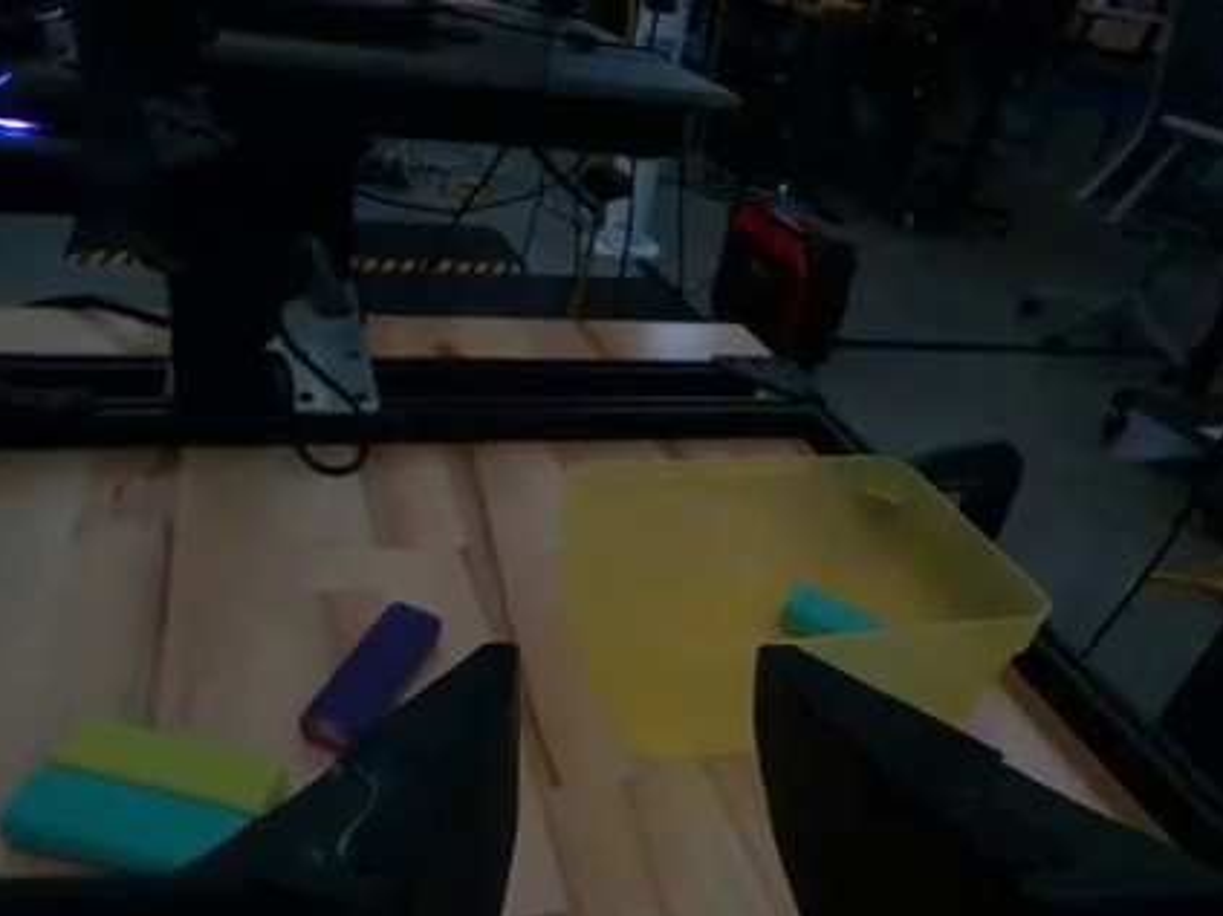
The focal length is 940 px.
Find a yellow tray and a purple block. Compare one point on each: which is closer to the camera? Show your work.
Yellow tray: at (701, 538), depth ≈ 46.2 cm
Purple block: at (354, 703), depth ≈ 35.7 cm
Depths: 35.7 < 46.2
Answer: purple block
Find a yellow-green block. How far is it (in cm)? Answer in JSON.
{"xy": [174, 764], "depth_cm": 31.9}
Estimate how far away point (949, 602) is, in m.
0.432
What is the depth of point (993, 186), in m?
4.251
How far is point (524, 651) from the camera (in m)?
0.412
